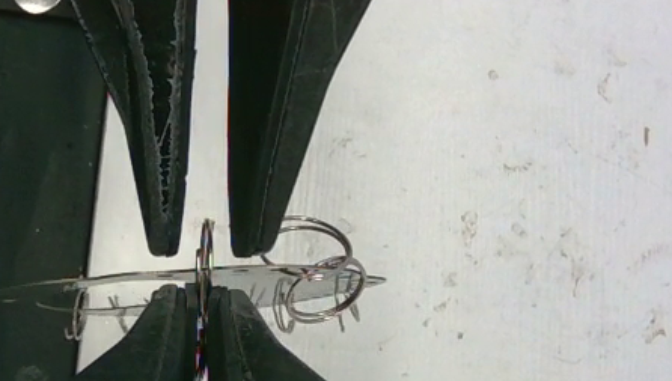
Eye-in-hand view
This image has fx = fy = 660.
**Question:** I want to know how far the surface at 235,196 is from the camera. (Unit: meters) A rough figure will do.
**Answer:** That's 0.13 meters.

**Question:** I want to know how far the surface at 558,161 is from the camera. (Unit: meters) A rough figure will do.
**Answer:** That's 0.45 meters.

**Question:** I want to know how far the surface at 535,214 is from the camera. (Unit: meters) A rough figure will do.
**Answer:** That's 0.44 meters.

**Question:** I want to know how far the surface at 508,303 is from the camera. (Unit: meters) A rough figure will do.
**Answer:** That's 0.42 meters.

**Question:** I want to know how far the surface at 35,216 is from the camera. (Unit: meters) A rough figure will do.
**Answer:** That's 0.35 meters.

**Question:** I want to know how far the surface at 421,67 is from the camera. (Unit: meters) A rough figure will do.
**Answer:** That's 0.43 meters.

